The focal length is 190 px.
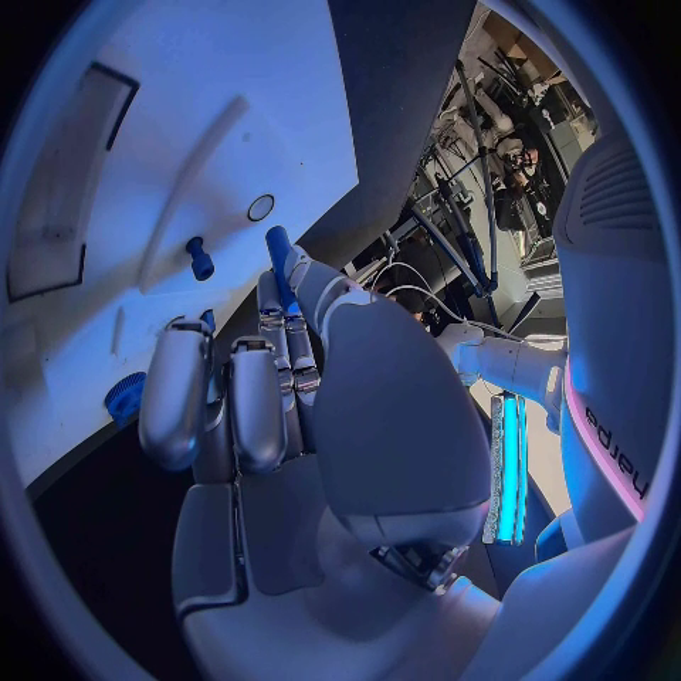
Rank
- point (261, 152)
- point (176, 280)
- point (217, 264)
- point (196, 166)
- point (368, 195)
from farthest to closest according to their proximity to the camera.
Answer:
point (368, 195) → point (217, 264) → point (176, 280) → point (261, 152) → point (196, 166)

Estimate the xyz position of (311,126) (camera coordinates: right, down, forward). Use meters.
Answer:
(-0.015, -0.103, 0.087)

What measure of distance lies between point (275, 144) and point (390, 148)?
0.153 metres

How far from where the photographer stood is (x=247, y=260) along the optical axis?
16.3 cm

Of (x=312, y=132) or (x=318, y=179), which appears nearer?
(x=312, y=132)

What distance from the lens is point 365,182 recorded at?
0.203 m

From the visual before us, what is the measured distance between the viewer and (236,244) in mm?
132

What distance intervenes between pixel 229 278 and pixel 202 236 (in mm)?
69

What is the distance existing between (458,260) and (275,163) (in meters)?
0.635

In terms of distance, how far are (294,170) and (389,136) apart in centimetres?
11.3

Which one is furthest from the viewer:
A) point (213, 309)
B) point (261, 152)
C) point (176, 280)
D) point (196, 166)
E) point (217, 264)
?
point (213, 309)

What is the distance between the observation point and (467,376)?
0.392 m

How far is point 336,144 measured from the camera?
11.5 centimetres

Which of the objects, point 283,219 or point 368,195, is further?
point 368,195

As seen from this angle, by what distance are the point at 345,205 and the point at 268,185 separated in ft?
0.470

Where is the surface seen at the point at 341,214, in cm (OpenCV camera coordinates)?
(0.8, -13.9, 24.3)

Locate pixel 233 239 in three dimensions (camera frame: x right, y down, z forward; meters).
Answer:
(-0.076, -0.061, 0.123)

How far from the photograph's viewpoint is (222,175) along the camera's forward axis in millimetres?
74

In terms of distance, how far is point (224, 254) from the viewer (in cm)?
13.0

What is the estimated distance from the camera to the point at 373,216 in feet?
1.150

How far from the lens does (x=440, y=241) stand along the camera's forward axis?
52.7 centimetres

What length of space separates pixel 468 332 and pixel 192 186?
500mm

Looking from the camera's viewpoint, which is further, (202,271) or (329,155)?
(329,155)
